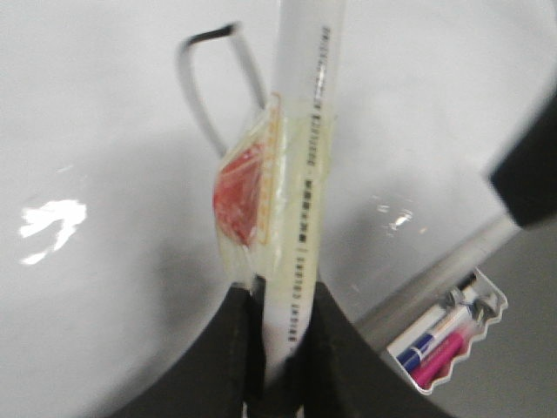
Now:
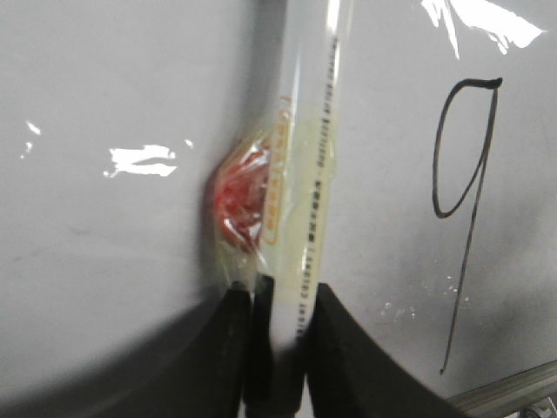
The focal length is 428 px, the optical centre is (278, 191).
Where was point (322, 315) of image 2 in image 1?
on the gripper
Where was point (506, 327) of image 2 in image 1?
[375, 243]
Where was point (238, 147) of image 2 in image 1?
moved
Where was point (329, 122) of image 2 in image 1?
moved
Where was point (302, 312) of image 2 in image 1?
moved
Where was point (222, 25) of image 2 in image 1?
out of view
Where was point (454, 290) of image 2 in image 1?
hidden
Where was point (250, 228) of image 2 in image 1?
moved
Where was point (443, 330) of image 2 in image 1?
hidden
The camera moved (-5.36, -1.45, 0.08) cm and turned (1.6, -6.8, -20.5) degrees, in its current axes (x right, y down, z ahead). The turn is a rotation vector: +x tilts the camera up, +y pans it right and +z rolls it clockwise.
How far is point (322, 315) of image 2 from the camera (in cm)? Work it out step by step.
Same point in image 1: it moves with the camera, so can't triangulate
Depth by eye ~ 9.4 cm
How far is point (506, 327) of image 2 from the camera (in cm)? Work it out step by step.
Same point in image 1: (375, 243)
Lens distortion: small
Without the rotation = (375, 243) rotated by (-1.6, 6.8, 20.5) degrees = (402, 298)
Parallax in x = 402 - 506 = -104 px
Pixels from centre = 402 - 278 = 124 px
Depth = (focal length * move right - pixels from centre * move ahead) / parallax = (428 * (-5.36) - 124 * 0.08) / (-104) = (-2294.08 - 9.92) / (-104) = -2304 / (-104) = 22.2 cm
